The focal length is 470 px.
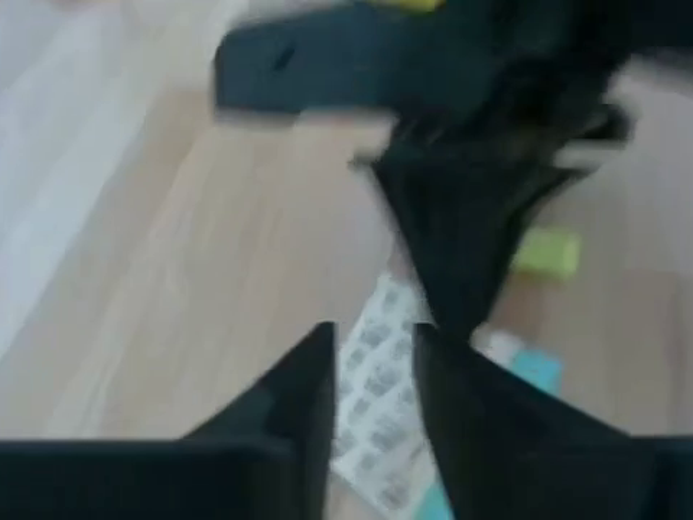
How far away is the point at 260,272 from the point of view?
9.02 inches

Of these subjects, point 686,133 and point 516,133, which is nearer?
point 516,133

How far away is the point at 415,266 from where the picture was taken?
16.6 cm

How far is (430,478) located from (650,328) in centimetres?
10.5

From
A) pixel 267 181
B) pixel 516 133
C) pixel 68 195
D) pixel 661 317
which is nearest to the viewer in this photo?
pixel 516 133

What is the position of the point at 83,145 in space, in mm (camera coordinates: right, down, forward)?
(-172, -75, 299)

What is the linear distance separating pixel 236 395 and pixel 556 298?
143 millimetres

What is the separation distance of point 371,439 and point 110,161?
230mm

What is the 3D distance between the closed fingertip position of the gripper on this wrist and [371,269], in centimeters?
11.1

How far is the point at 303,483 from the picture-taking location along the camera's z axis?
63mm

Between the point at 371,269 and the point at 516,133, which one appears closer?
the point at 516,133

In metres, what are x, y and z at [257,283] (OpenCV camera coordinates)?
(-0.043, 0.012, 0.226)

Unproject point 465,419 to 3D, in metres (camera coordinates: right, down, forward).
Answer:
(0.019, 0.026, 0.075)

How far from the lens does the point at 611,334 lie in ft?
0.614

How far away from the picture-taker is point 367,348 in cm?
20.1

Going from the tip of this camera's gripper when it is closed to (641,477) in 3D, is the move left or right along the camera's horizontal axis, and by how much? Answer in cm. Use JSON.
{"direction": "right", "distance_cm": 1.7}

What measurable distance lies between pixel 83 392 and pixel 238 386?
7.8 cm

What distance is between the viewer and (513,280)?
0.205 m

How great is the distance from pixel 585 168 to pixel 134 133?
0.261m

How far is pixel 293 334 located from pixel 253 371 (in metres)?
0.024

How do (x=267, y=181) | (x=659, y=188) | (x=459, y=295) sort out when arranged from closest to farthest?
(x=459, y=295) < (x=659, y=188) < (x=267, y=181)

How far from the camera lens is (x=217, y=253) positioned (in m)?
0.239

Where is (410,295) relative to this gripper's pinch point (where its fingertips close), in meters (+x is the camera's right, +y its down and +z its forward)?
(0.021, -0.004, 0.100)

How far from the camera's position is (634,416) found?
17.2 cm

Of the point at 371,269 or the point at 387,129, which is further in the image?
the point at 387,129

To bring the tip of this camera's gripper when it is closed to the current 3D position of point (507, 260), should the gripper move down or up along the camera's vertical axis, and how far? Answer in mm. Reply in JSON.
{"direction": "up", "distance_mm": 20}

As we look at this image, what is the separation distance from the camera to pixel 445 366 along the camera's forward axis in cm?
8.3
